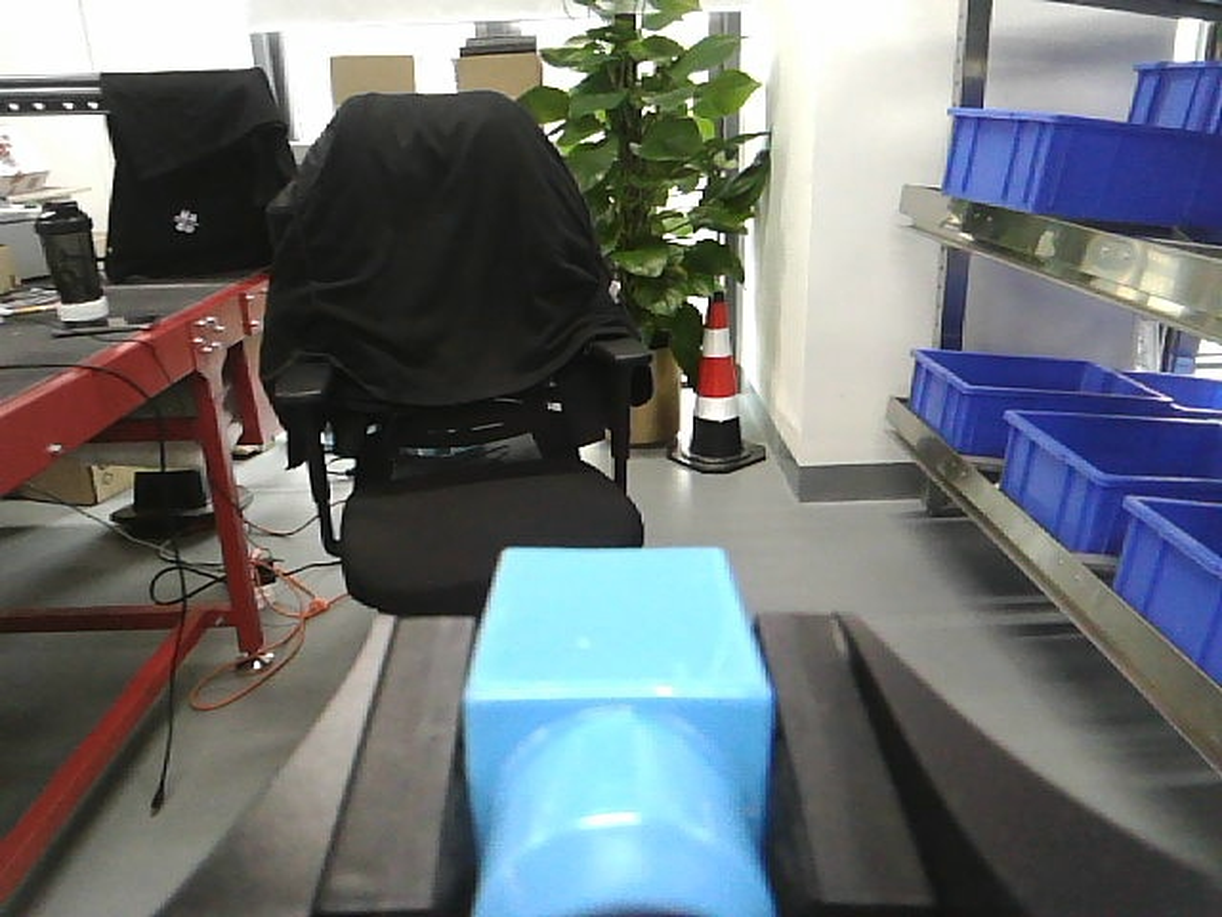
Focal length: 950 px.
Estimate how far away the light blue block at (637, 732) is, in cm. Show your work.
Actual size ~ 2.8 cm
Endpoints: (464, 734), (772, 732)
Apparent size = sqrt((772 - 464)**2 + (734 - 732)**2) = 308 px
Depth = focal length * actual size / apparent size = 950 * 2.8 / 308 = 8.6 cm
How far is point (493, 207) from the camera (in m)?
1.78
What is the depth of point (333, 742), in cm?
8.7
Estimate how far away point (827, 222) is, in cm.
226.4
